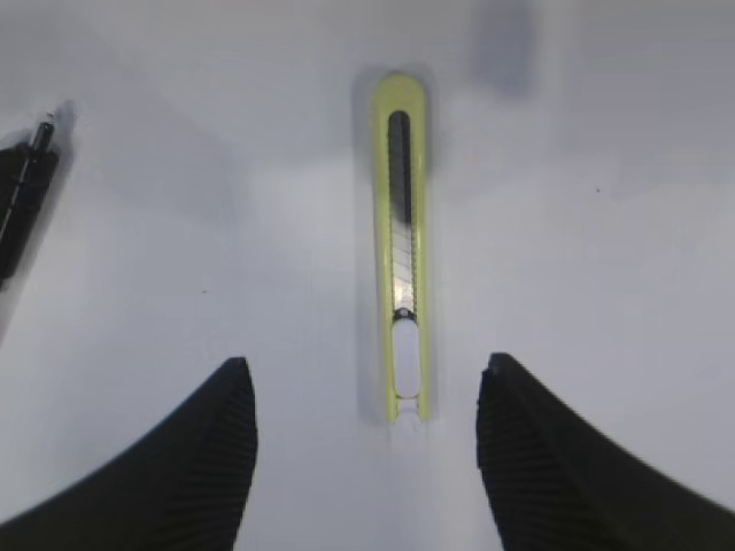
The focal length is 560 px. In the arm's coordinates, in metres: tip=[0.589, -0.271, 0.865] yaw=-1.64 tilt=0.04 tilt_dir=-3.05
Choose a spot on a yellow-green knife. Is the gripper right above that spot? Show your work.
Yellow-green knife: pixel (400, 241)
Going straight down, the gripper lands at: (358, 237)
Gap right in the image: about 0.013 m
Gap up in the image: about 0.002 m
Image right, in the arm's axes = (cos(yaw), sin(yaw)) = (cos(-1.64), sin(-1.64)) = (-0.069, -0.998)
Image up, in the arm's axes = (-sin(yaw), cos(yaw)) = (0.998, -0.069)
Move = gap right * image right + gap up * image up = 0.013 * (-0.069, -0.998) + 0.002 * (0.998, -0.069) = (0.001, -0.013) m
Goal = tip + move = (0.589, -0.271) + (0.001, -0.013) = (0.590, -0.284) m
Length of the move = sqrt(0.001^2 + (-0.013)^2) = 0.013 m
Lined up (within 0.02 m)? 0.013 < 0.02, so yes
